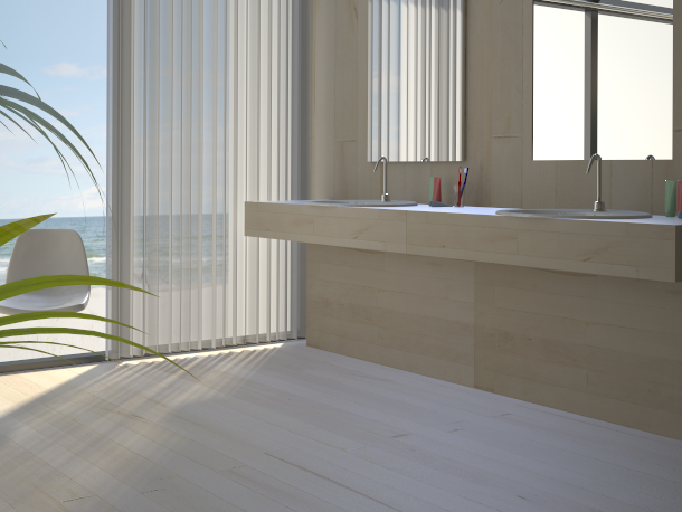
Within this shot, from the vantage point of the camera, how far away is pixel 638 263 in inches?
127

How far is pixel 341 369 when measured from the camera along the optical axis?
4725mm

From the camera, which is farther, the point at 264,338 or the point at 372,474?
the point at 264,338

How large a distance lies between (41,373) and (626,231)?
265 cm

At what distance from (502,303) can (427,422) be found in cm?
70

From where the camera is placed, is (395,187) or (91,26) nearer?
(395,187)

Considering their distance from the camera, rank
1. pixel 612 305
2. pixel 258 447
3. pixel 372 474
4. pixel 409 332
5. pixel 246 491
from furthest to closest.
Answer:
pixel 409 332, pixel 612 305, pixel 258 447, pixel 372 474, pixel 246 491

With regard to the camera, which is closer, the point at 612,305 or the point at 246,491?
the point at 246,491

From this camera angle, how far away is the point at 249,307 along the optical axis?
5.20 m

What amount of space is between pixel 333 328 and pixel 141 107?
1486 millimetres

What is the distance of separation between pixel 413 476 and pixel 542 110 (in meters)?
1.77

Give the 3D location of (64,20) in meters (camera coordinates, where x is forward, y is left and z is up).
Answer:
(14.31, 4.13, 3.51)

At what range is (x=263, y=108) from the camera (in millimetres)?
5138

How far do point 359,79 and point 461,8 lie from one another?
788mm

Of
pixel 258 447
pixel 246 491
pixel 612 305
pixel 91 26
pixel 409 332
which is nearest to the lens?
pixel 246 491

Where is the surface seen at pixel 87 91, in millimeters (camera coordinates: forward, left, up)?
(14533, 3811, 2475)

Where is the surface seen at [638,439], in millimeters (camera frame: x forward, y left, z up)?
(3622, -1033, -635)

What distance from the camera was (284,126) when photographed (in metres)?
5.21

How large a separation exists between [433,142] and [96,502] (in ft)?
8.12

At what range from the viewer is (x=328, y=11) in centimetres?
524

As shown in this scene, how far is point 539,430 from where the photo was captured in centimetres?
371

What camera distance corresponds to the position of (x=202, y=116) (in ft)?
16.2

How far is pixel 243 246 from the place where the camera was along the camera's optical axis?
5.10 m
